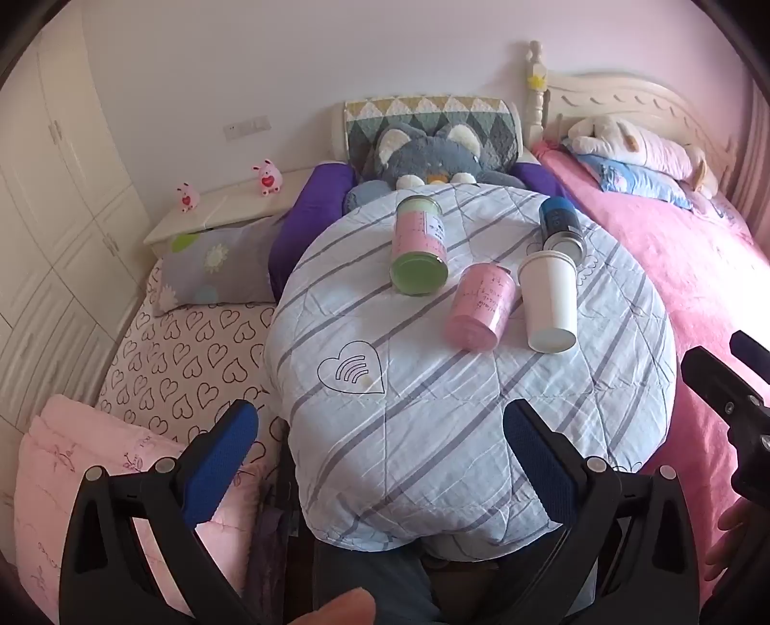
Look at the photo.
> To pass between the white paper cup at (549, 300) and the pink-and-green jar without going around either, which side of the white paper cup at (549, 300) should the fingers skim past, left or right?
Left
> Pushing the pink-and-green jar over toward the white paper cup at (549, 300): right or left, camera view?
Right
